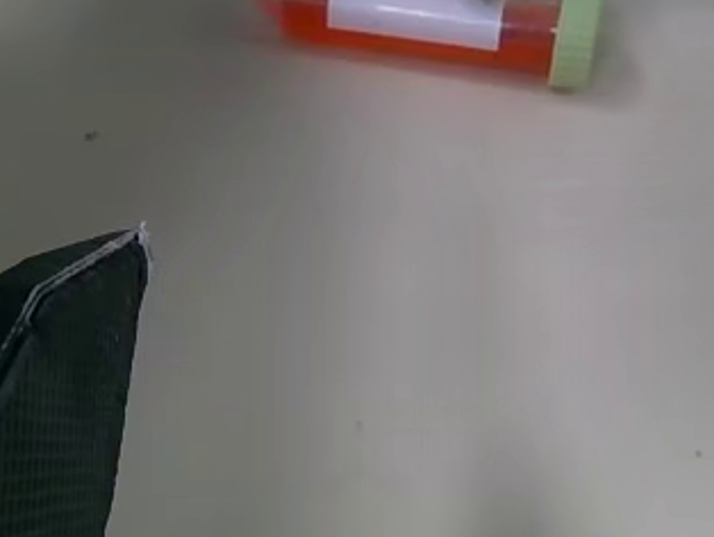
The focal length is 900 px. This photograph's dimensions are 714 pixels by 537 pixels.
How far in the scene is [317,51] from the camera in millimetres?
290

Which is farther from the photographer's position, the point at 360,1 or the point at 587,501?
the point at 360,1

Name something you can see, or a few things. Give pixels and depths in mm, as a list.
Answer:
- tube (417, 14): 268 mm

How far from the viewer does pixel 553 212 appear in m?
0.241

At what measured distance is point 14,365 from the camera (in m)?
0.068

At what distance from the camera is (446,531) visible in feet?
0.588

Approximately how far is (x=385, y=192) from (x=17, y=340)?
18.1cm

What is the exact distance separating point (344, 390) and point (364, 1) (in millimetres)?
129

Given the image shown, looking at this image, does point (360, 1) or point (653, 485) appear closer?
point (653, 485)

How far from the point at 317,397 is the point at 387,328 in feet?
0.083

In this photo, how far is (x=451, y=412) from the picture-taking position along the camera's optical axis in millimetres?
198

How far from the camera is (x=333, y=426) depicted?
19.5 cm

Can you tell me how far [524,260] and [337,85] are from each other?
87 mm

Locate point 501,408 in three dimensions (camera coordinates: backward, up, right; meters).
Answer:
(-0.199, -0.030, 0.031)

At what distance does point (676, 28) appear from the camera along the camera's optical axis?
30.3cm

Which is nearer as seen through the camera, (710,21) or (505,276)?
(505,276)

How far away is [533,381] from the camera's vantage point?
0.204m

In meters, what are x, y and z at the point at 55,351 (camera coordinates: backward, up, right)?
(-0.075, -0.007, -0.025)
